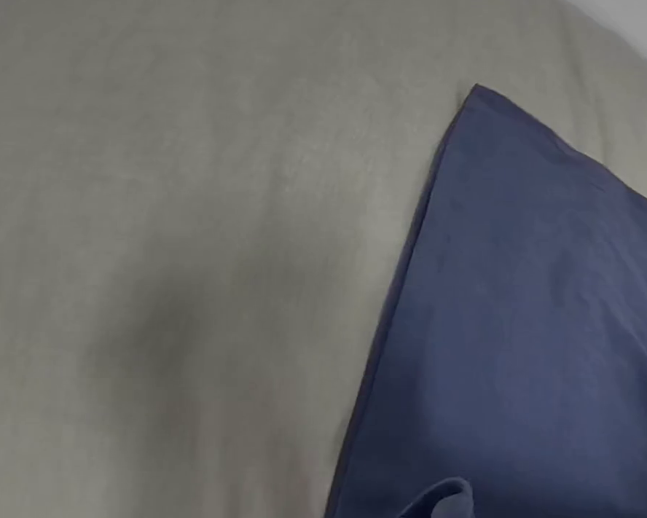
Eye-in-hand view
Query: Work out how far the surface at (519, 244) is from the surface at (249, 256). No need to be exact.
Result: 16 centimeters.
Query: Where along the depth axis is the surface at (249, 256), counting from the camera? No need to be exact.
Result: 21 centimeters.
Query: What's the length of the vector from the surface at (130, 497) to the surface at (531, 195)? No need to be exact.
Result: 30 centimeters.
